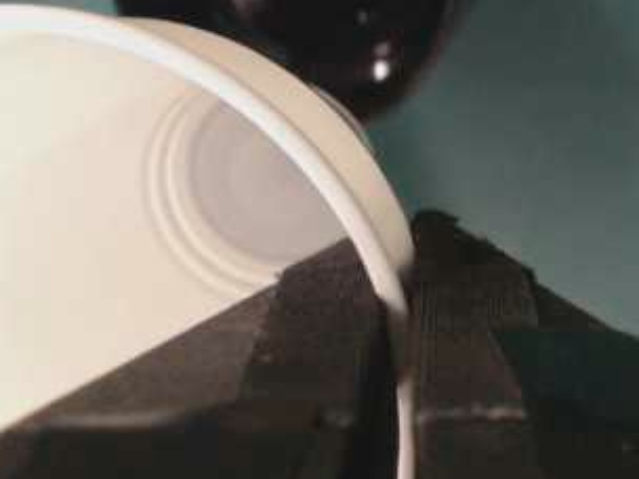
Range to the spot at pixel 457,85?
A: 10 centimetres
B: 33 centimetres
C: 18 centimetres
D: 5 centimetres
B
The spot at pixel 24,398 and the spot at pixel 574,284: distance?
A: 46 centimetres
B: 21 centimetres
B
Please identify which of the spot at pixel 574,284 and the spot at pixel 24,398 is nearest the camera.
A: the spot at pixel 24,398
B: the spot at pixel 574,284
A
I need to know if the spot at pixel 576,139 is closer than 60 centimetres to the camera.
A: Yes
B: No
A
